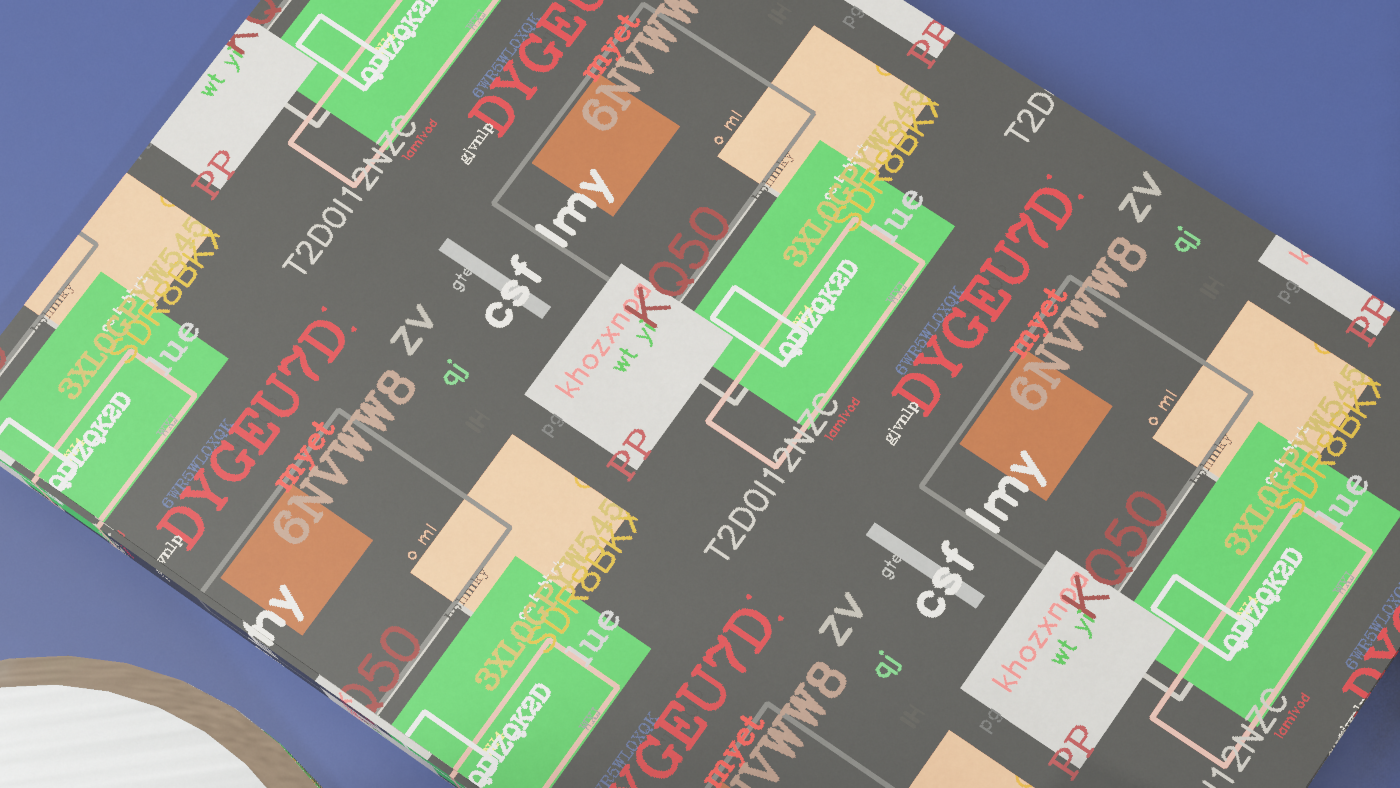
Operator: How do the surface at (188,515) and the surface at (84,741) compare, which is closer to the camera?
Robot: the surface at (84,741)
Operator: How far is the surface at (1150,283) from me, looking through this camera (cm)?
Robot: about 49.2 cm
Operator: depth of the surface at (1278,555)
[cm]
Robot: about 48.0 cm
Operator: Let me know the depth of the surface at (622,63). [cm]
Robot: about 50.6 cm
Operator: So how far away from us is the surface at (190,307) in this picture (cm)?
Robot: about 50.0 cm
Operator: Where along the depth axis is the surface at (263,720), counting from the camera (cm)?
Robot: about 49.7 cm
